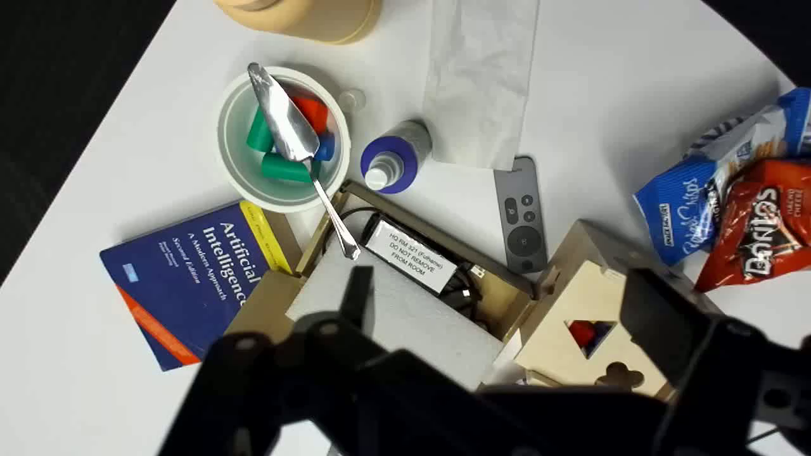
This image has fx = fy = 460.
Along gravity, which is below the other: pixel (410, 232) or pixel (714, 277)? It's pixel (410, 232).
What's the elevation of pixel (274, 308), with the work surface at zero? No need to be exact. Its height is 4 in.
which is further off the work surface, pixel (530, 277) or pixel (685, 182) It's pixel (685, 182).
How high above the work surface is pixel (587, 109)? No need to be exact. It's 0 in up.
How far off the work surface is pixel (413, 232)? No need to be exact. Its height is 1 in.
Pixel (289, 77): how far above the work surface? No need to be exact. It's 2 in up.
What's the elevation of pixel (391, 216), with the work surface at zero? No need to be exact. Its height is 1 in.
